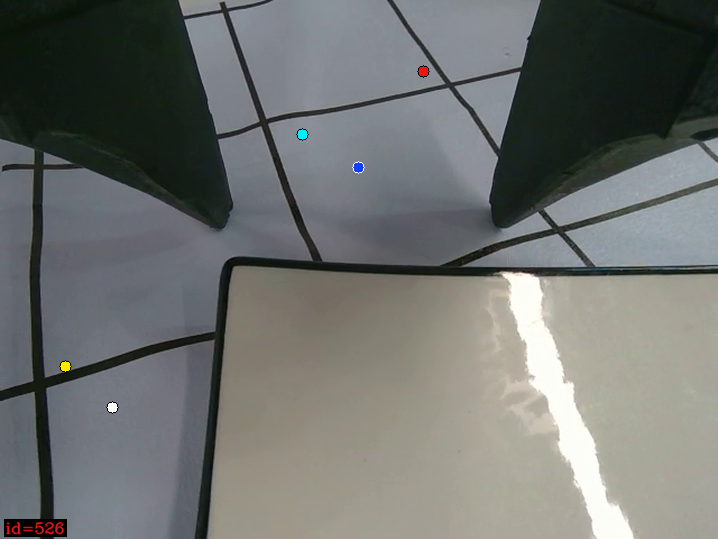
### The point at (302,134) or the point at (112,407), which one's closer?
It looks like the point at (112,407) is nearer.

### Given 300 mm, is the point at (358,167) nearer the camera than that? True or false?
True

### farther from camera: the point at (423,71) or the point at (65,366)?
The point at (423,71), I'd say.

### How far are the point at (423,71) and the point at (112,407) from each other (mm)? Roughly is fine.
About 179 mm, straight-line.

